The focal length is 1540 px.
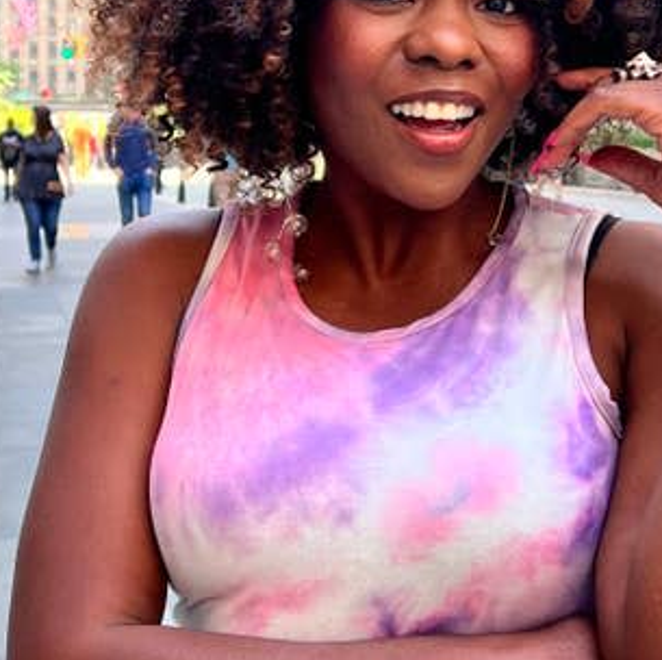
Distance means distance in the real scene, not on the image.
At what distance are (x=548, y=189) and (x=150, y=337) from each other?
61 cm

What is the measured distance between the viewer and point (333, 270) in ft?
4.79

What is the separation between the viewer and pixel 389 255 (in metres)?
1.45

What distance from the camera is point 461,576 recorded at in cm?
130

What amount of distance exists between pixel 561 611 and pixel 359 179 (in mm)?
452

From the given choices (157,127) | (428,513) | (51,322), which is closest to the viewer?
(428,513)

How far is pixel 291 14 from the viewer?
1.49 m

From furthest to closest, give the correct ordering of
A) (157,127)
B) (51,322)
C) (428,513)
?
(51,322) > (157,127) > (428,513)

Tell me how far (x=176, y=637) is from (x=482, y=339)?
1.21ft

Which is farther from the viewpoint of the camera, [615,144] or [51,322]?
[51,322]

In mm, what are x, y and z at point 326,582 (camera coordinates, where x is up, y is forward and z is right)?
(-215, 1306, -4)

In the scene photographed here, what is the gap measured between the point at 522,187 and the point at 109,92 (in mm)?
519

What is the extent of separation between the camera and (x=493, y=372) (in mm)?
1330

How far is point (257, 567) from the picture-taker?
1318 millimetres

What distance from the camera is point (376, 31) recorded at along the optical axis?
4.56 feet

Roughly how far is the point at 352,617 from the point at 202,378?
25 cm

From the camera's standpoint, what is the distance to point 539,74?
1490mm

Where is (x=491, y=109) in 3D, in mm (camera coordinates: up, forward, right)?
(200, 1404, 146)

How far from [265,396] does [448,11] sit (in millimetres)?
379

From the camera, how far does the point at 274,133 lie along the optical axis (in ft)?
5.29

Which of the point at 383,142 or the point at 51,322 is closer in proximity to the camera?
the point at 383,142

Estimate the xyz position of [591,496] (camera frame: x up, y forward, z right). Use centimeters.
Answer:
(-14, 130, 22)
